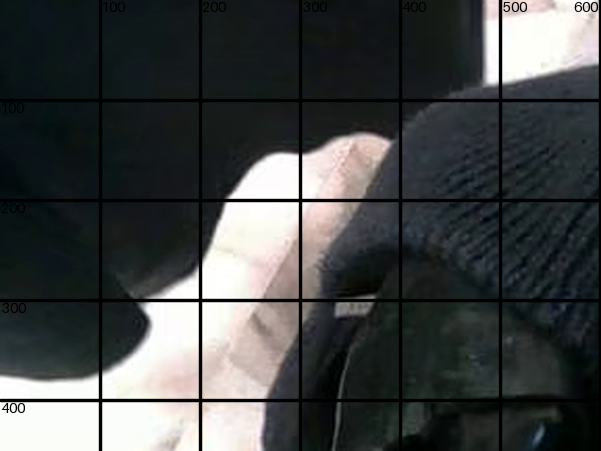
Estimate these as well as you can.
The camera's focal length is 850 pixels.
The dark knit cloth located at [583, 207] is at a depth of 2.7 inches.
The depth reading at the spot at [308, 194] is 34.7 inches.
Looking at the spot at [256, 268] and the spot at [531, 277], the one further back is the spot at [256, 268].
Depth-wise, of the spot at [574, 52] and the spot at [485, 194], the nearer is the spot at [485, 194].
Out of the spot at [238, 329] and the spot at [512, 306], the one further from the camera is the spot at [238, 329].
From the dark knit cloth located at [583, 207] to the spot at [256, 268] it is 31.5 inches.
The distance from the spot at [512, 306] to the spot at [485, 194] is 0.4 inches.
